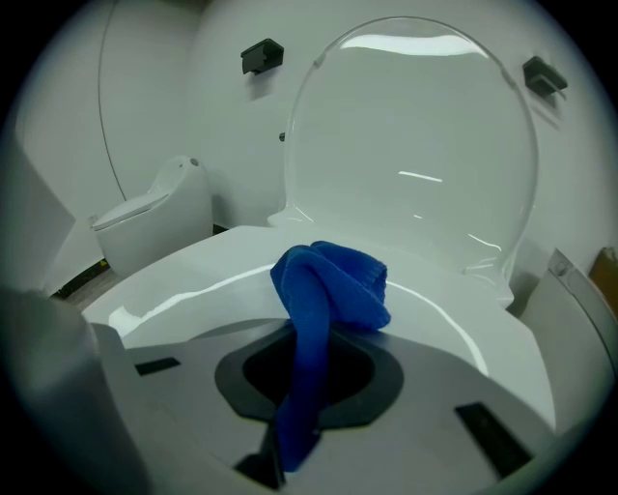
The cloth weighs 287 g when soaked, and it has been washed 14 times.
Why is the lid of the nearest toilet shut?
It isn't shut; the lid of the nearest toilet is raised.
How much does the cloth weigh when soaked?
The cloth weighs 287 g when soaked.
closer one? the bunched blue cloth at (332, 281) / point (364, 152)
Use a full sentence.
From the camera's viewpoint, the closer of the bunched blue cloth at (332, 281) and point (364, 152) is the bunched blue cloth at (332, 281).
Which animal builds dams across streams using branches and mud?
Beavers build dams across streams using branches and mud.
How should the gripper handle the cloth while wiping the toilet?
Grip the cloth firmly and wipe with light pressure so it doesn't slip out.
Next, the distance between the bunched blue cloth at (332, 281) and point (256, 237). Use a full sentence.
The actual distance between the bunched blue cloth at (332, 281) and point (256, 237) is close to 10.7 cm.
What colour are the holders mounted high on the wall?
Black or dark grey
